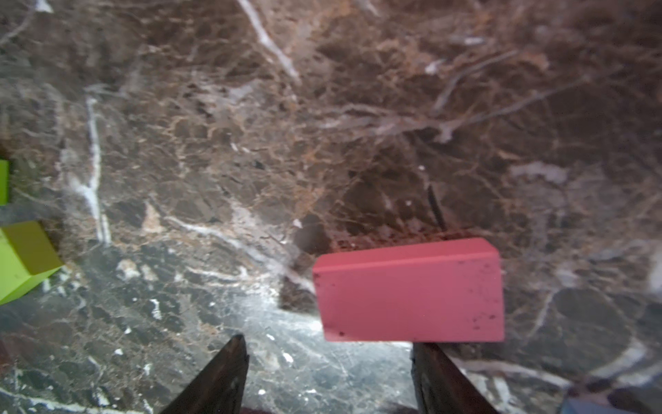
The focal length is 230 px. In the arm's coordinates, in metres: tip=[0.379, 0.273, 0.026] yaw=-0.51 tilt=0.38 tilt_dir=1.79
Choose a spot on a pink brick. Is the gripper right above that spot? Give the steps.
Pink brick: pixel (412, 290)
Spot straight below the gripper: (334, 331)
Offset right in the picture ≈ 0.029 m
Offset up in the picture ≈ 0.030 m
Picture right, in the arm's axes = (cos(yaw), sin(yaw)) = (cos(-0.51), sin(-0.51)) = (0.873, -0.488)
Picture up, in the arm's axes = (-sin(yaw), cos(yaw)) = (0.488, 0.873)
Move = offset right × picture right + offset up × picture up = 0.029 × (0.873, -0.488) + 0.030 × (0.488, 0.873) = (0.040, 0.012) m
New position = tip + move = (0.379, 0.273) + (0.040, 0.012) = (0.419, 0.285) m
Length of the move = √(0.040² + 0.012²) = 0.042 m
Lined up (within 0.02 m)? 0.042 ≥ 0.02, so no
